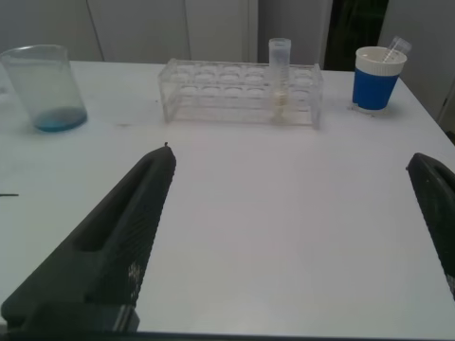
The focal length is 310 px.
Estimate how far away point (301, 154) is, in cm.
42.2
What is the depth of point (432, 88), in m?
1.532
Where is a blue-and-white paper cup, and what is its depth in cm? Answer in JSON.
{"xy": [376, 74], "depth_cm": 47.2}
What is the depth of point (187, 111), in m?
0.480
